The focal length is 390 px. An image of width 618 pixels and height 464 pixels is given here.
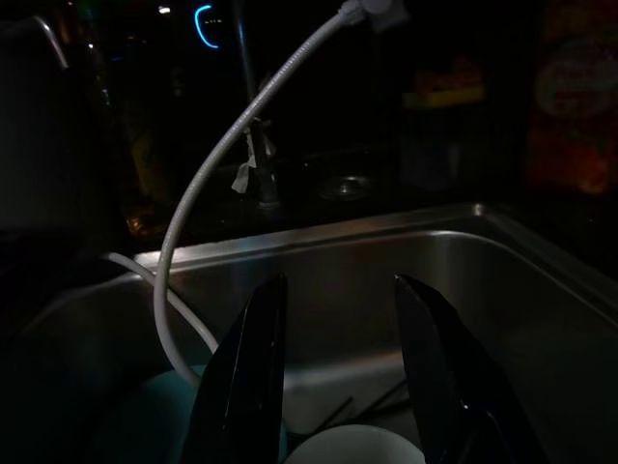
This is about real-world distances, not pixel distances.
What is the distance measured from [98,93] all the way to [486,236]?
17.47 inches

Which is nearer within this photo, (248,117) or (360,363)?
(248,117)

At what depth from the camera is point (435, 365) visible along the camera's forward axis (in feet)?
0.25

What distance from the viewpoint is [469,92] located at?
17.47 inches

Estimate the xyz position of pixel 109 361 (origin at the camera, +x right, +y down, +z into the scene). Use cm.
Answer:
(-23.0, 15.8, 44.8)

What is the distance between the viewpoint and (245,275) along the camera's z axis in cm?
45.6

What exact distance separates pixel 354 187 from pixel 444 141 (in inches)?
4.73

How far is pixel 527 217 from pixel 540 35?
18.6cm

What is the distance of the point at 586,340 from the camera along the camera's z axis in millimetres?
307

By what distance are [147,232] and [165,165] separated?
0.280ft

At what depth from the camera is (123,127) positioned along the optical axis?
423 mm

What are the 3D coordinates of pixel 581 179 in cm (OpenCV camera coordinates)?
(28.5, -4.7, 40.5)

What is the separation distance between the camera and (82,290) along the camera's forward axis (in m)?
0.43

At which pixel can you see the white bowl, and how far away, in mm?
(348,446), 381 mm

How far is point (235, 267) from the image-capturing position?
0.45 metres

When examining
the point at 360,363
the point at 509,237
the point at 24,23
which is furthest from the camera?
the point at 360,363

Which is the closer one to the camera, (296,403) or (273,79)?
(273,79)

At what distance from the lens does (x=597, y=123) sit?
38.4 centimetres
